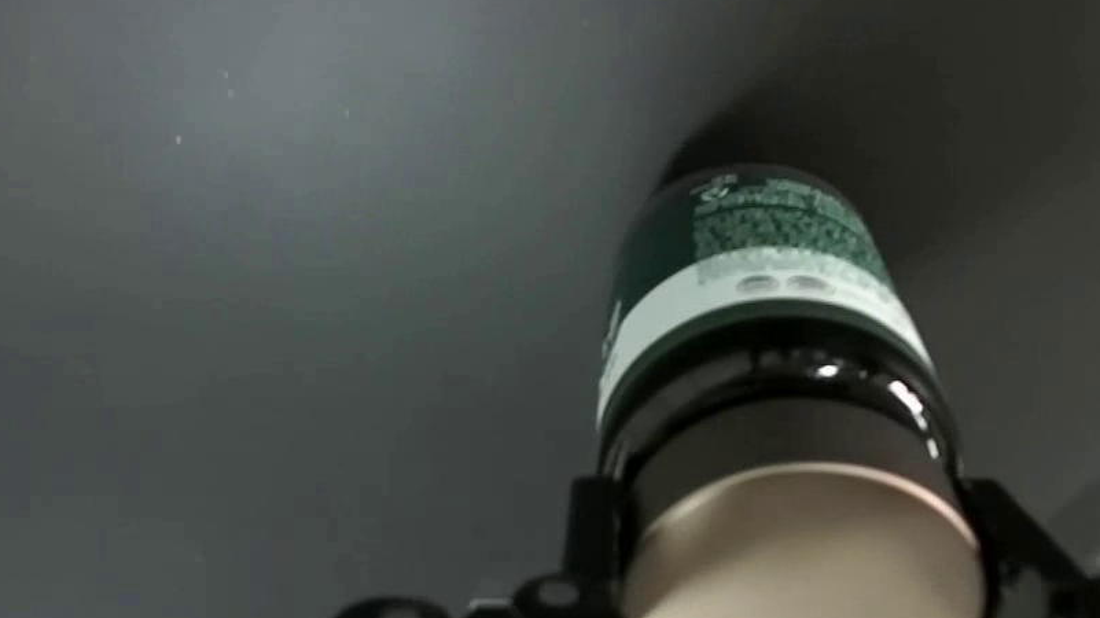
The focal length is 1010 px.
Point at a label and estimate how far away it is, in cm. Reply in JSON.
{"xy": [750, 245], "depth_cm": 20.0}
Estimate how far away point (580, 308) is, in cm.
28.0
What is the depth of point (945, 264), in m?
0.265
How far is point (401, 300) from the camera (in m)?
0.282
